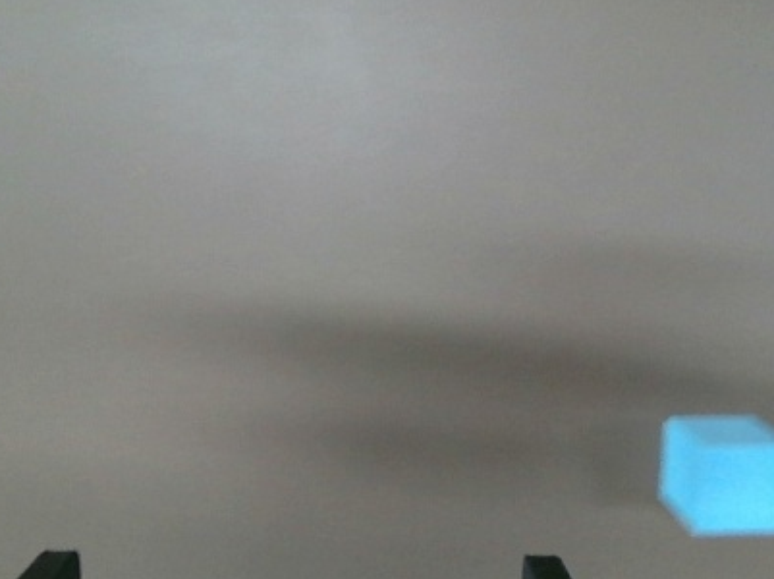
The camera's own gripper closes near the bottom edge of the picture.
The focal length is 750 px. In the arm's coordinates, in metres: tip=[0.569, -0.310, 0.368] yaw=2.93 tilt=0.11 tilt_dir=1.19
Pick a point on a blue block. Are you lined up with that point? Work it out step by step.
Blue block: at (728, 466)
Spot straight below the gripper: (345, 274)
Error right in the image ≈ 0.254 m
Error up in the image ≈ -0.124 m
Image right, in the arm's axes = (cos(yaw), sin(yaw)) = (cos(2.93), sin(2.93)) = (-0.978, 0.210)
Image up, in the arm's axes = (-sin(yaw), cos(yaw)) = (-0.210, -0.978)
Move = error right * image right + error up * image up = 0.254 * (-0.978, 0.210) + (-0.124) * (-0.210, -0.978) = (-0.222, 0.175) m
Goal = tip + move = (0.569, -0.310) + (-0.222, 0.175) = (0.347, -0.135) m
Length of the move = sqrt((-0.222)^2 + 0.175^2) = 0.283 m
Lined up (within 0.02 m)? 0.283 >= 0.02, so no
